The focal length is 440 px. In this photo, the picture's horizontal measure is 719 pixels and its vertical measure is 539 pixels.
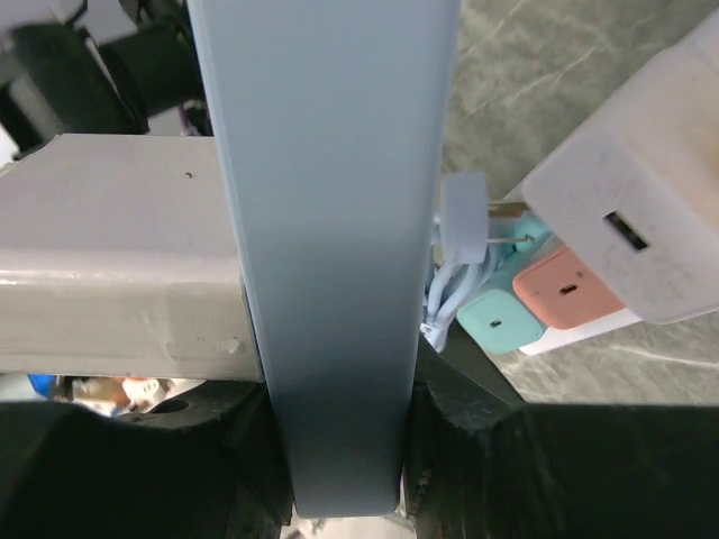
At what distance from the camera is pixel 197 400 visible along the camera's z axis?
7.8 centimetres

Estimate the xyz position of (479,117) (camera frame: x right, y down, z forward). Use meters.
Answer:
(0.056, -0.075, 0.220)

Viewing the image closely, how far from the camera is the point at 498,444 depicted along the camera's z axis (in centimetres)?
4.3

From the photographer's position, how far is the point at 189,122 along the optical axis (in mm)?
449

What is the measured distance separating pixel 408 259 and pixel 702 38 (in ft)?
0.410

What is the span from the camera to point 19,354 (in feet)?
0.244

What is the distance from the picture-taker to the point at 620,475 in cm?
3.0

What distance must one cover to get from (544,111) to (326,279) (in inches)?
6.82

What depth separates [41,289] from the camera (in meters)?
0.067

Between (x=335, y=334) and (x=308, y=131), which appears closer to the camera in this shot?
(x=308, y=131)

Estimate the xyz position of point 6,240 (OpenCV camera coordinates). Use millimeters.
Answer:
(-57, -4, 69)

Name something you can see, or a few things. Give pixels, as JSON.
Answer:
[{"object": "white strip", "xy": [584, 326]}]

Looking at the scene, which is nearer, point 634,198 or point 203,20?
point 203,20

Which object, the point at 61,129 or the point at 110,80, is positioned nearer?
the point at 61,129

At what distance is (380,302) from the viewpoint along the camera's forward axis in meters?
0.065

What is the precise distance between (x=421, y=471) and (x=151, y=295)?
57 millimetres

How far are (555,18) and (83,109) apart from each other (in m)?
0.295

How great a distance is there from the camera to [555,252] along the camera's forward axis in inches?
5.59
